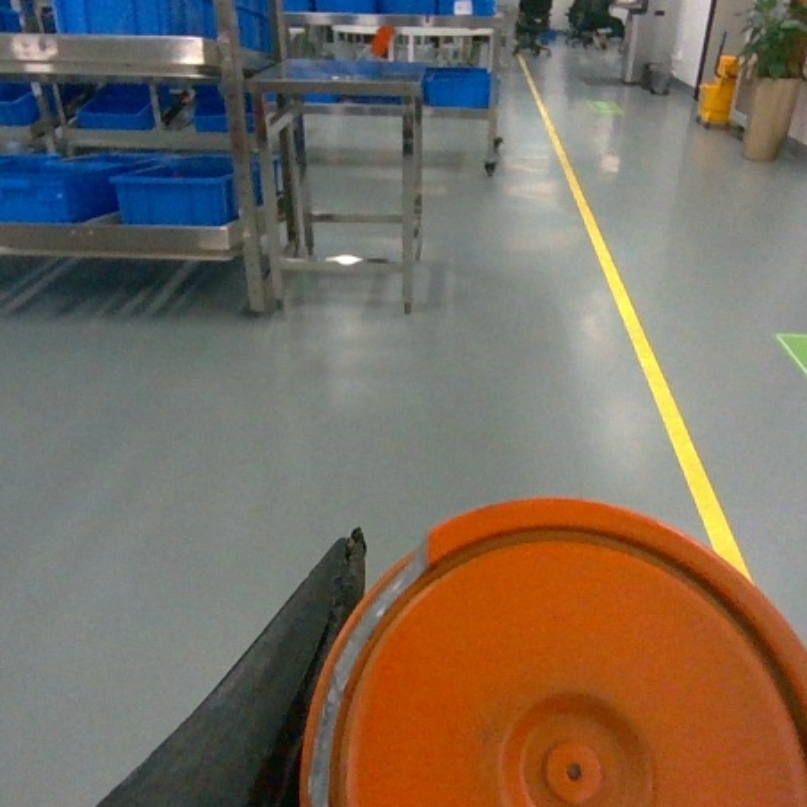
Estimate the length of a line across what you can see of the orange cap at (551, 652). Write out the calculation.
Actual size ≈ 4.4 cm
Edges: (330, 652), (806, 652)
Apparent size = 806 − 330 = 476 px
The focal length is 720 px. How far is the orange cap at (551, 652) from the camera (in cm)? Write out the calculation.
Depth = focal length × actual size ÷ apparent size = 720 × 4.4 ÷ 476 = 6.7 cm
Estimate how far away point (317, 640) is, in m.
0.069
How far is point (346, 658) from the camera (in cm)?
6.6
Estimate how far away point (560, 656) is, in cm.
6.3
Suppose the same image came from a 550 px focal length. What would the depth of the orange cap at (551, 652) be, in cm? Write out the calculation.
Depth = focal length × actual size ÷ apparent size = 550 × 4.4 ÷ 476 = 5.1 cm
